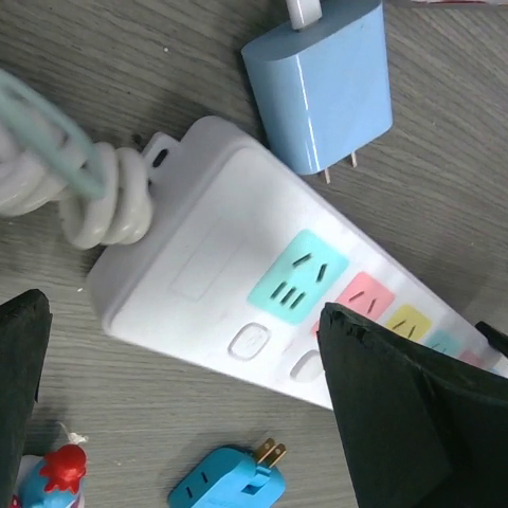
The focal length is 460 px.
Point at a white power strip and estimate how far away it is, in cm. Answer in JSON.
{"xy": [212, 293], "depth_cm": 15.1}
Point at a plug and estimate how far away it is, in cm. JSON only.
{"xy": [314, 62], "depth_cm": 13.4}
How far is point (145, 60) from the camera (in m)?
0.140
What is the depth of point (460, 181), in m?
0.231
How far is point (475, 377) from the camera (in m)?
0.084
